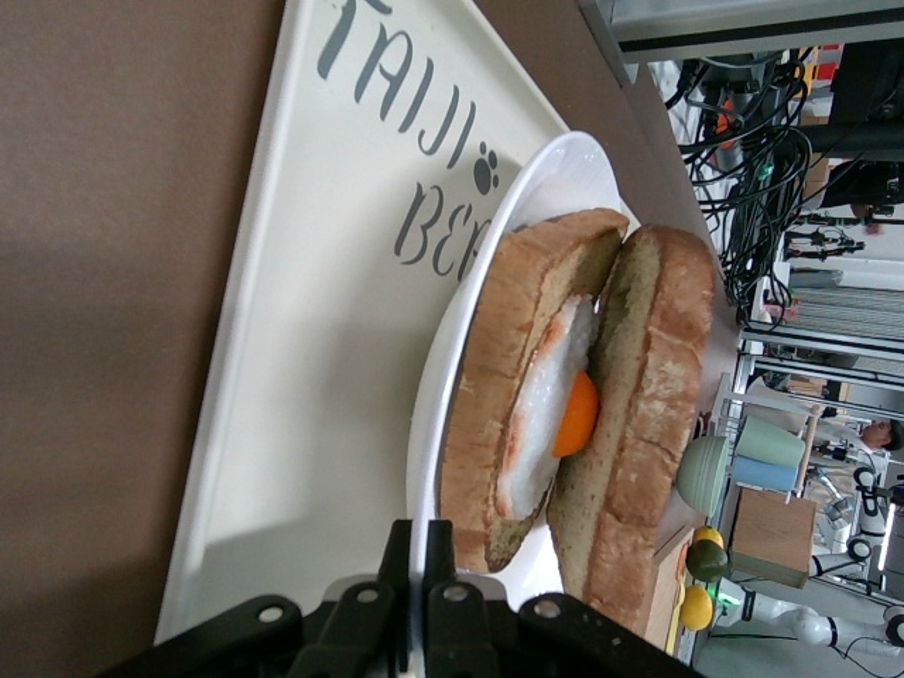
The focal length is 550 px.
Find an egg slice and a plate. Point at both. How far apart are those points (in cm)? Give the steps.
Egg slice: pixel (560, 356), depth ≈ 17.8 cm
Plate: pixel (567, 177), depth ≈ 19.7 cm
Difference across the image ≈ 6.5 cm
Depth difference = 19.7 - 17.8 = 1.9 cm
Distance = √(difference across the image² + depth difference²) = √(6.5² + 1.9²) = 6.8 cm
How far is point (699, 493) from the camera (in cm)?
75.6
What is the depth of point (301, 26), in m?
0.13
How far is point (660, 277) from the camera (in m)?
0.17
